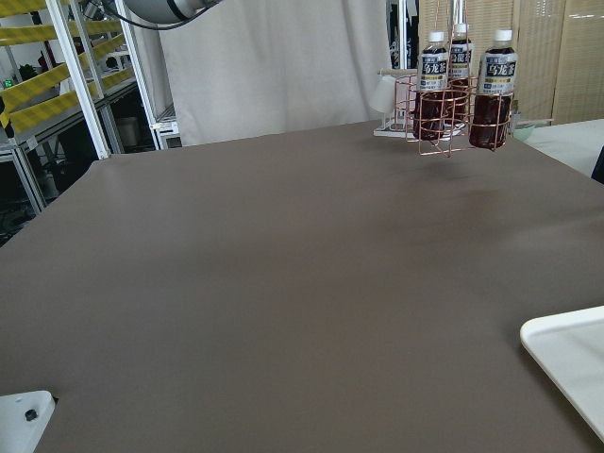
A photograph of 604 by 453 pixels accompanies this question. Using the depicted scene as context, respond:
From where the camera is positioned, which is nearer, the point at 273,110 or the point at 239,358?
the point at 239,358

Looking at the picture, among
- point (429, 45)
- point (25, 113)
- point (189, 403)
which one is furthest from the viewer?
point (25, 113)

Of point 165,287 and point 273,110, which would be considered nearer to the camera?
point 165,287

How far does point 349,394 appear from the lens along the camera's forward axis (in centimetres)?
45.8

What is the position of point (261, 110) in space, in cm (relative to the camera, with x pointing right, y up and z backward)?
(-19.0, 52.6, -200.8)

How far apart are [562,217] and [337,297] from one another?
16.43 inches

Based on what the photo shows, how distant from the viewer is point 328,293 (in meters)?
0.620

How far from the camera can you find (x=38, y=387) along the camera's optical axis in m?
0.524

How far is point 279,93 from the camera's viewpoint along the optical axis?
1.980 meters

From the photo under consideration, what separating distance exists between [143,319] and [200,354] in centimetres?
12.9

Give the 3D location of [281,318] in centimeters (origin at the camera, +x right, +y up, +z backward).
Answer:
(-2.9, -12.5, -58.3)

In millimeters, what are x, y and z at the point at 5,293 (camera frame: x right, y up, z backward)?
(-505, -115, -738)

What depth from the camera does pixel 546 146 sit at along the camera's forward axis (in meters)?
1.315

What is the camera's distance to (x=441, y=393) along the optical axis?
1.463 feet

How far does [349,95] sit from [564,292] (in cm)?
157.9

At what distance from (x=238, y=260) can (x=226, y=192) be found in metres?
0.334

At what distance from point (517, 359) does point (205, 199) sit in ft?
2.394

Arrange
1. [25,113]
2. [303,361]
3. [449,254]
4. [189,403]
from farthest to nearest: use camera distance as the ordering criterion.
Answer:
[25,113], [449,254], [303,361], [189,403]

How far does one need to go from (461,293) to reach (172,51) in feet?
5.820

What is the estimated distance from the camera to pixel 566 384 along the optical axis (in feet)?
1.421

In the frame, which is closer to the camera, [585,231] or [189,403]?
[189,403]

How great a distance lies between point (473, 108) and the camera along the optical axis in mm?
810

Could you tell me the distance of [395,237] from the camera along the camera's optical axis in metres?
0.739
